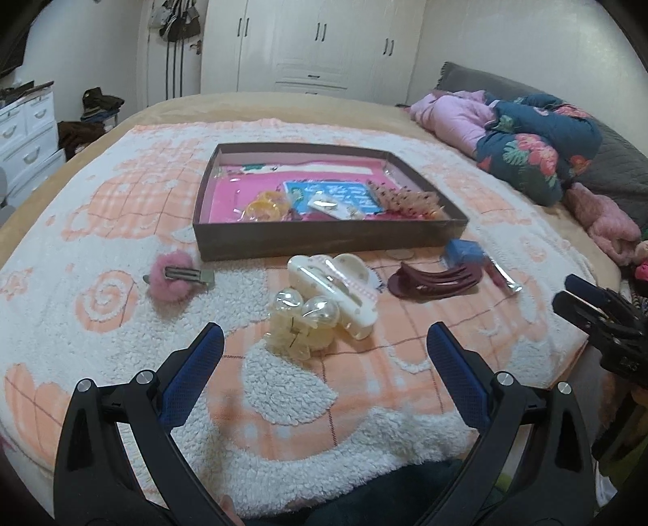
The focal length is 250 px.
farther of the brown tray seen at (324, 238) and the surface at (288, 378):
brown tray seen at (324, 238)
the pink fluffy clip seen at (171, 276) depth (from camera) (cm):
15.1
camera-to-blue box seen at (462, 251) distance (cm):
24.4
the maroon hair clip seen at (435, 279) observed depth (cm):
22.4
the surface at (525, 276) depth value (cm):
26.1
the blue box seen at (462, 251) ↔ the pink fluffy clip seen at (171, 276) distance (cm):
27.5
